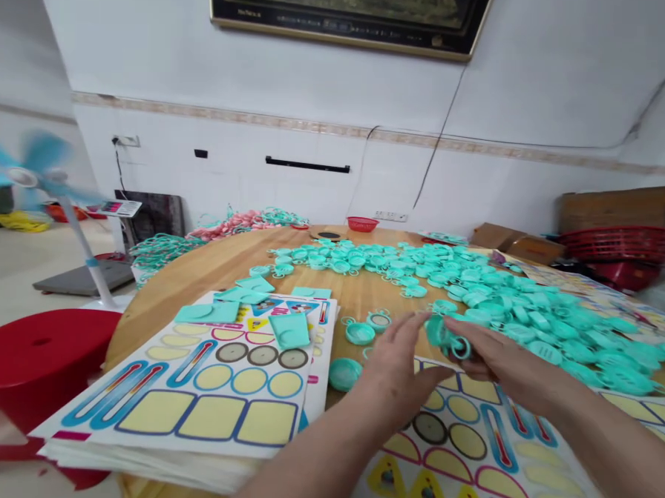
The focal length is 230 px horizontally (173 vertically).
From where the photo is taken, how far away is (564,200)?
5.237 ft

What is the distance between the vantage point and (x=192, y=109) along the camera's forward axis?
1377 mm

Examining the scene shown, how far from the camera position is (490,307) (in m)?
0.488

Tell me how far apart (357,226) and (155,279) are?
33.39 inches

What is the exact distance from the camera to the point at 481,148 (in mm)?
1448

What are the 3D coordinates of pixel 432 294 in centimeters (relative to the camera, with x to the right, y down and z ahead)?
(24.9, 15.1, 56.6)

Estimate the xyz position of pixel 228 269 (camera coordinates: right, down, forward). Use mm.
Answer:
(-257, 68, 581)

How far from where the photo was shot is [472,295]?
528mm

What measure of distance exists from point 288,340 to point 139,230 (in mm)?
1956

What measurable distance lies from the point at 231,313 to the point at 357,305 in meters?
0.239

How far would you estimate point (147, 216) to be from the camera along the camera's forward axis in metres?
1.688

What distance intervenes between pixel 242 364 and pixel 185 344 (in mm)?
89

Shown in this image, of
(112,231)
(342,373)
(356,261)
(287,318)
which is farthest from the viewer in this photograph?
(112,231)

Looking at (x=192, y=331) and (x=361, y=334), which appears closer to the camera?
(x=192, y=331)

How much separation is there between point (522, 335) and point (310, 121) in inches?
65.17

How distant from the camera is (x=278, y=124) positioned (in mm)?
1446

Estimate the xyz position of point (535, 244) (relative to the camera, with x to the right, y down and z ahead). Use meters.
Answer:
(1.214, -0.038, 1.351)

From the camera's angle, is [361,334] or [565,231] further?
[565,231]

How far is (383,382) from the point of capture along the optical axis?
19.4cm

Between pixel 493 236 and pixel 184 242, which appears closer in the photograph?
pixel 184 242

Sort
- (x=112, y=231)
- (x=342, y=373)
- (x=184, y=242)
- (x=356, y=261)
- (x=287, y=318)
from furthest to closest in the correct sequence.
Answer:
(x=112, y=231), (x=184, y=242), (x=356, y=261), (x=287, y=318), (x=342, y=373)

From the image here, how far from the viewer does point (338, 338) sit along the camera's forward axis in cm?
38.4

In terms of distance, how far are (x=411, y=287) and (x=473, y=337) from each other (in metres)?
0.351
